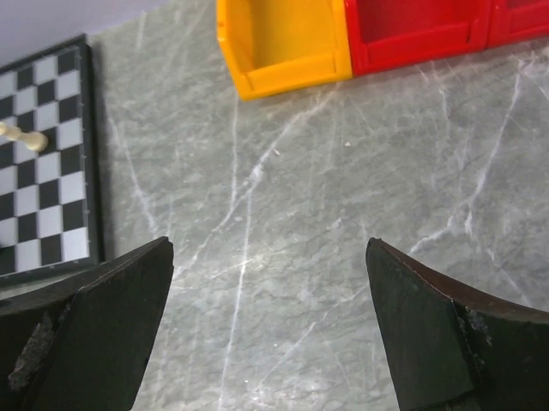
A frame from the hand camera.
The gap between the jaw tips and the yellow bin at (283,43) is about 31.7 cm.
